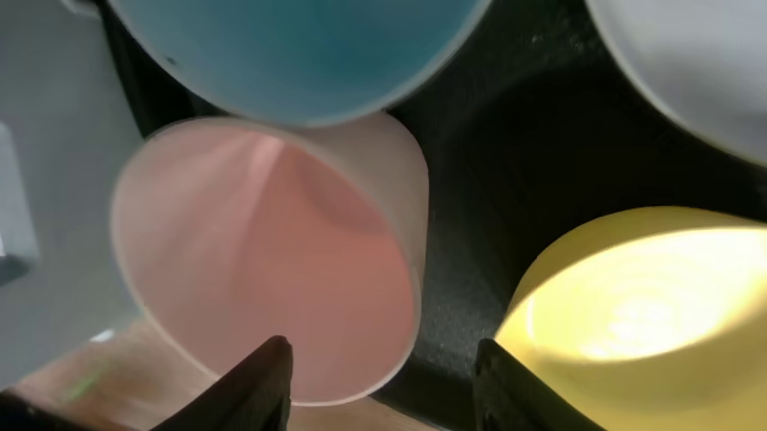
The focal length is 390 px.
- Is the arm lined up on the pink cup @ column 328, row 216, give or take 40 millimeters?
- Yes.
